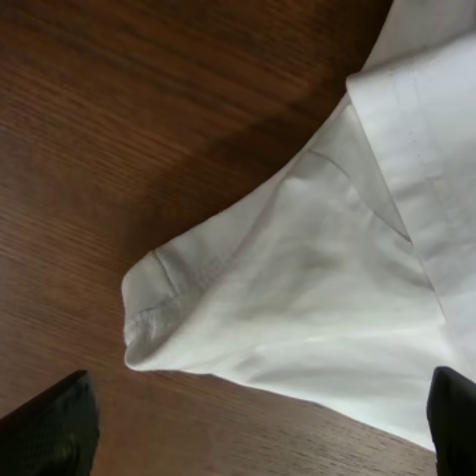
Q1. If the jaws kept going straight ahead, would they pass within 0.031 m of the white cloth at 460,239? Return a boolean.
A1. false

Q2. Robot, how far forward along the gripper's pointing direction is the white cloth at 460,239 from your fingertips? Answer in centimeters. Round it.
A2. 8

